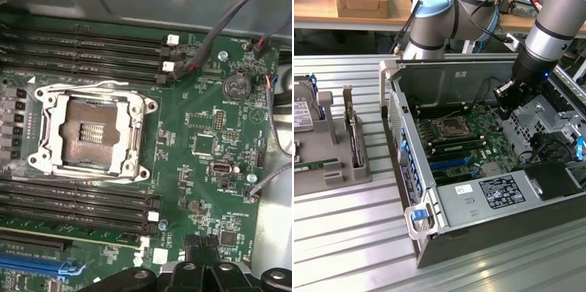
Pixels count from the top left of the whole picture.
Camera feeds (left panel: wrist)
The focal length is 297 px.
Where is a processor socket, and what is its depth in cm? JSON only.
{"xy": [90, 134], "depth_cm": 24.5}
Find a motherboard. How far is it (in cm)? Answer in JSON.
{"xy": [205, 119], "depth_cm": 24.2}
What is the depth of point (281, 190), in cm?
25.5
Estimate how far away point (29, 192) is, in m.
0.25
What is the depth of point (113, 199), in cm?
24.4
